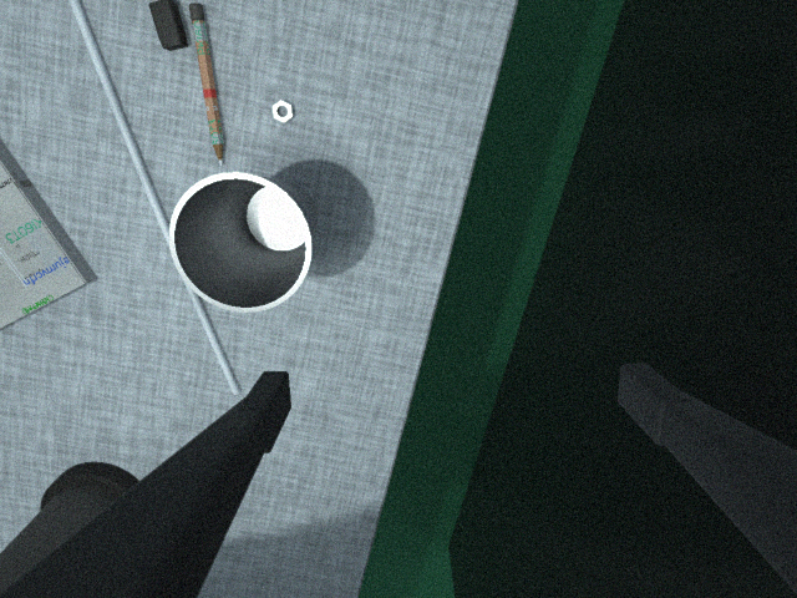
**Question:** Suppose you drive the end effector forward by 680 millimeters. Would you still come up short of the nut seen at 277,111?
(A) Yes
(B) No
**Answer:** (B) No

**Question:** What left-right and up-down translation of the end effector aligns it with the nut seen at 277,111, leaving depth alone?
(A) 102 millimeters left, 86 millimeters down
(B) 102 millimeters left, 86 millimeters up
(C) 102 millimeters right, 86 millimeters up
(D) 102 millimeters right, 86 millimeters down
**Answer:** (B) 102 millimeters left, 86 millimeters up

**Question:** From the jaws, how far left or right is the cup seen at 243,239?
(A) 129 millimeters left
(B) 129 millimeters right
**Answer:** (A) 129 millimeters left

